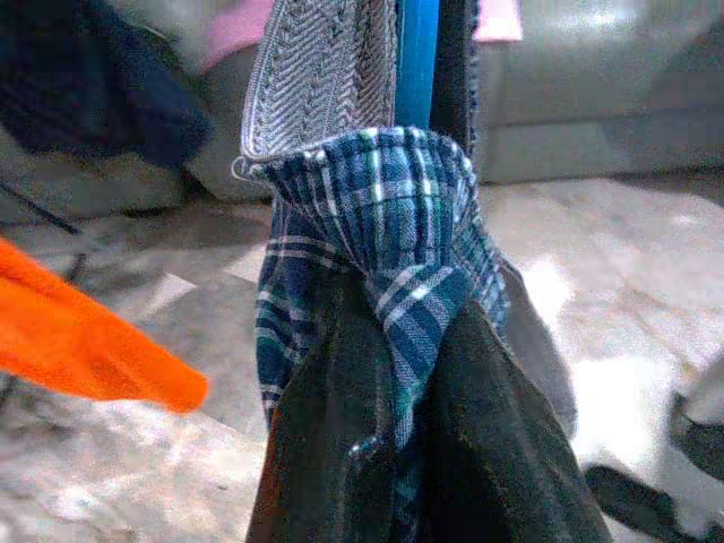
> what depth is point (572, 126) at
Roughly 91.2 centimetres.
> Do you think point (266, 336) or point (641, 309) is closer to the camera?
That would be point (266, 336).
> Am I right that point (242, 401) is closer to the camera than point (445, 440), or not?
No
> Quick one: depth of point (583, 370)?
Somewhere near 83.7 centimetres.
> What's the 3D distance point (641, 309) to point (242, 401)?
I get 80.2 centimetres.
